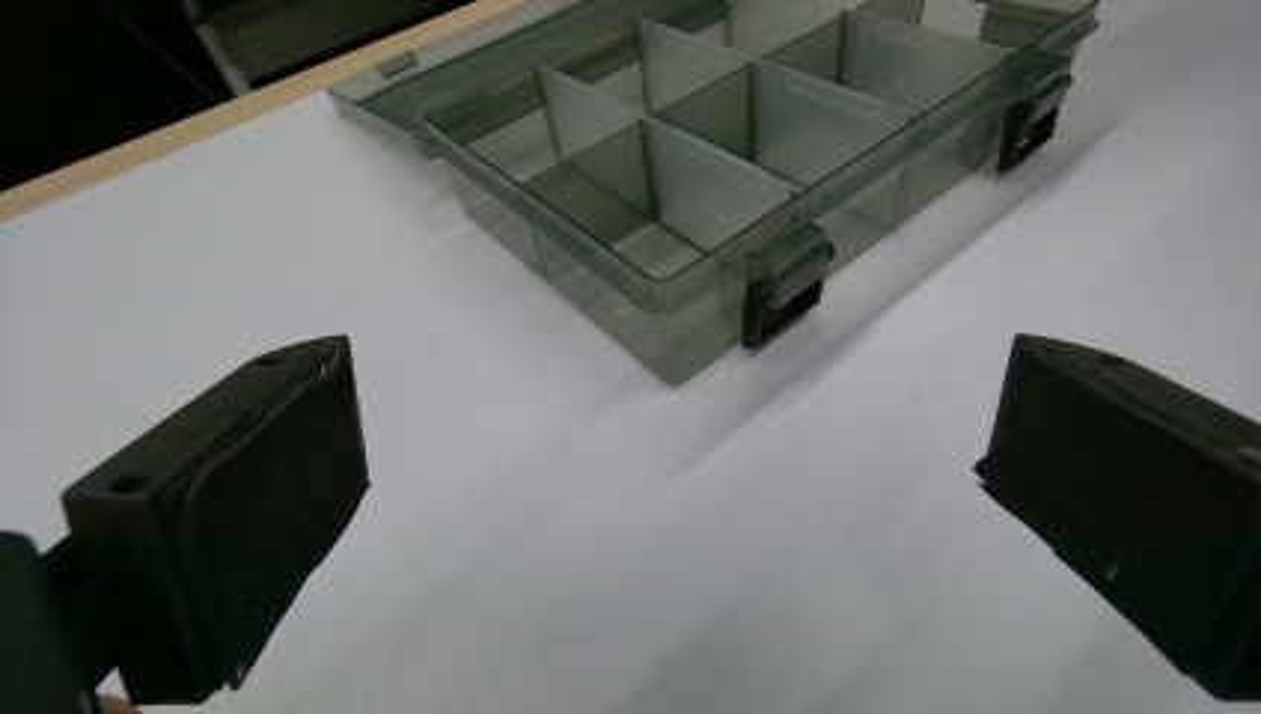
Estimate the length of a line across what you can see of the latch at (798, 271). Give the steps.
Real size ≈ 2.8 cm
Edges: (745, 311), (831, 248)
Size in pixels = √((831 − 745)² + (311 − 248)²) = 107 px
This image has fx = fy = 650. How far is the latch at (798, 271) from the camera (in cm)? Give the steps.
Depth = focal length × real size / size in pixels = 650 × 2.8 / 107 = 17.0 cm
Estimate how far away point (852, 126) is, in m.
0.200
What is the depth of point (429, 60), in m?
0.351
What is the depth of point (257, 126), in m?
0.335
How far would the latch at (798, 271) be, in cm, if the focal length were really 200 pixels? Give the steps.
Depth = focal length × real size / size in pixels = 200 × 2.8 / 107 = 5.2 cm
